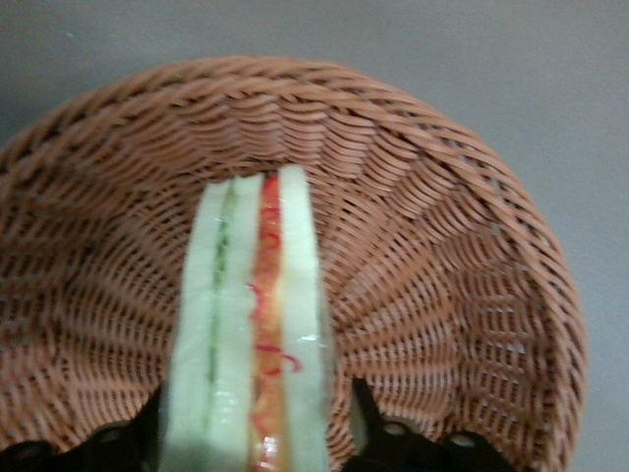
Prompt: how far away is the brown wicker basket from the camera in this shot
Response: 203 millimetres

